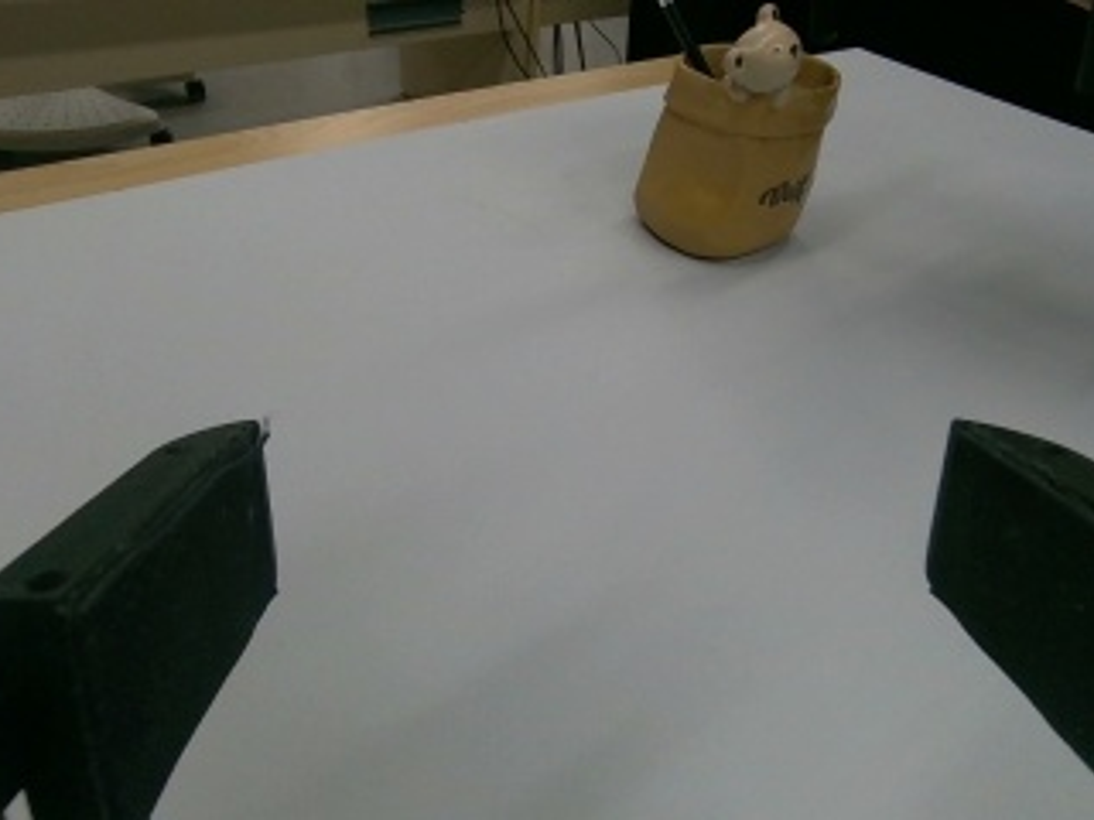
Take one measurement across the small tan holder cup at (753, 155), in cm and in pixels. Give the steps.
True size ≈ 7.3 cm
Edge pixels: (658, 124), (811, 174)
Size in the image = √((811 − 658)² + (174 − 124)²) = 161 px
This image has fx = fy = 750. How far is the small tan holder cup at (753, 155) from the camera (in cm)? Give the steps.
Depth = focal length × true size / size in the image = 750 × 7.3 / 161 = 34.0 cm
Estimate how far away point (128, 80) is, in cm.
126.8
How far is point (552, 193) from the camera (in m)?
0.394
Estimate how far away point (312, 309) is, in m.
0.303
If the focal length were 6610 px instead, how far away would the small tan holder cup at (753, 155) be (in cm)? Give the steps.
Depth = focal length × true size / size in the image = 6610 × 7.3 / 161 = 299.7 cm
